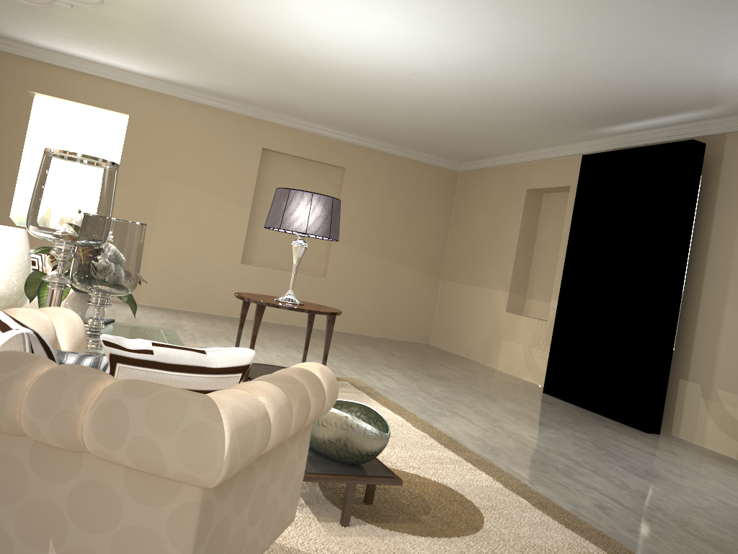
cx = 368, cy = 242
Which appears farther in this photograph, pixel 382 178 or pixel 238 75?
pixel 382 178

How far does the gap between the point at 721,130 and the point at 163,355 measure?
186 inches

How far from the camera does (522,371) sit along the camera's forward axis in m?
6.35

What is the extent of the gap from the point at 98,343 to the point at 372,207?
564cm

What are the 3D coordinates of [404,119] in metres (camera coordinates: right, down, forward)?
(0.36, -1.26, 6.51)

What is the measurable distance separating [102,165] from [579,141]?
198 inches

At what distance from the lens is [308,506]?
2047 millimetres

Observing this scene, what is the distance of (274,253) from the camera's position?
295 inches

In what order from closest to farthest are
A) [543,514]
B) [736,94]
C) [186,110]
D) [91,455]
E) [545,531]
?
1. [91,455]
2. [545,531]
3. [543,514]
4. [736,94]
5. [186,110]

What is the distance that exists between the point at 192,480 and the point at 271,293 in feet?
21.2

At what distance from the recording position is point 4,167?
628cm

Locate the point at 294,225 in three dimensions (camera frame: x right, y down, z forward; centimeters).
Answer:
(-44, -10, 376)

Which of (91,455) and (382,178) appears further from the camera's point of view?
(382,178)

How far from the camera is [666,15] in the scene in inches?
130

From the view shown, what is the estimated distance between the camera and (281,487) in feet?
4.50

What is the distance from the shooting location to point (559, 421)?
14.4 feet

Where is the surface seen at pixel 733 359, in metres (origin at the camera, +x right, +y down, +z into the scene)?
(2.47, 0.79, 4.33)

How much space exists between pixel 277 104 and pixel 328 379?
577 centimetres

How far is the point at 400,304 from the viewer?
7.97 metres

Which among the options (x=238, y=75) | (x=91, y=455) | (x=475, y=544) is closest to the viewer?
(x=91, y=455)

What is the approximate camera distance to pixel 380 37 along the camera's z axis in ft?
14.3

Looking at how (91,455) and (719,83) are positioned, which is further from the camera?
(719,83)

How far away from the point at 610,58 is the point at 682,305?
1.99 m
